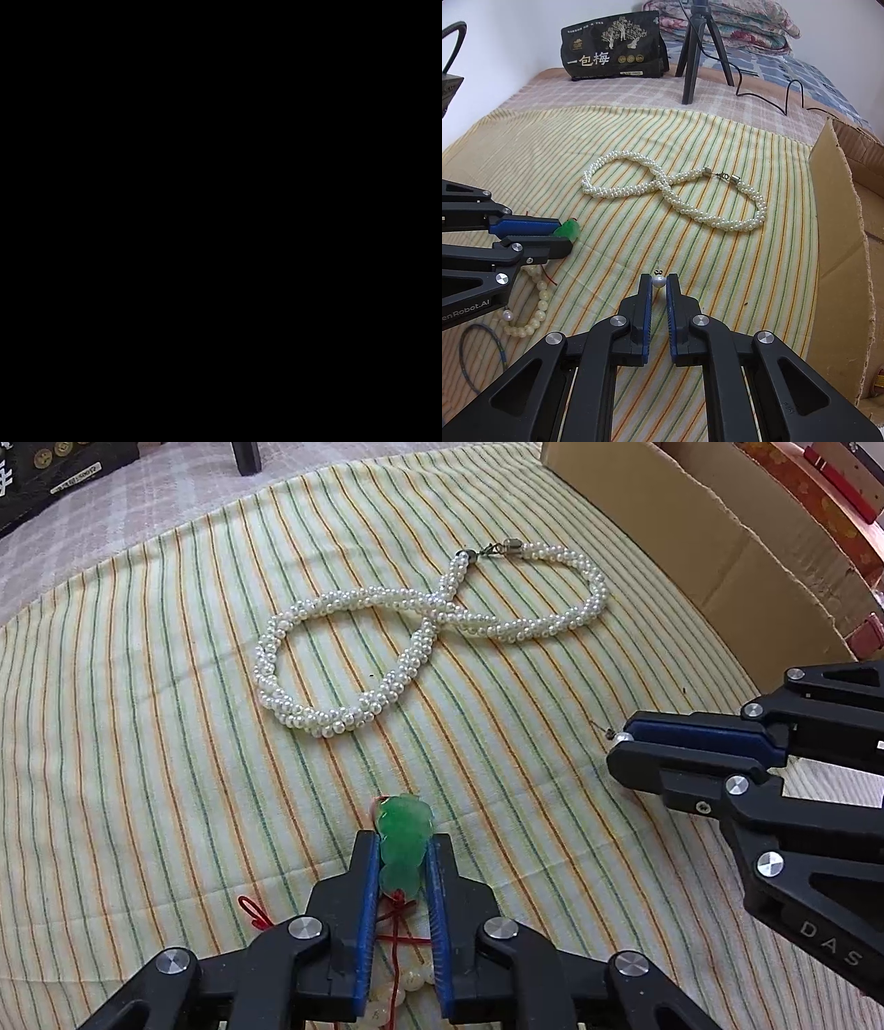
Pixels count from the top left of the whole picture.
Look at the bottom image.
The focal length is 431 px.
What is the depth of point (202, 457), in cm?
23.8
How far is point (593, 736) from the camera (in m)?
0.15
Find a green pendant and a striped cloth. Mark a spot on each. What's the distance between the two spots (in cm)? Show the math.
Green pendant: pixel (405, 837), depth ≈ 11.9 cm
Striped cloth: pixel (85, 786), depth ≈ 12.6 cm
Gap in the image plane ≈ 11.8 cm
Depth gap = 12.6 − 11.9 = 0.7 cm
Total distance = √(gap in the image plane² + depth gap²) = √(11.8² + 0.7²) = 11.8 cm
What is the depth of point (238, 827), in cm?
12.6
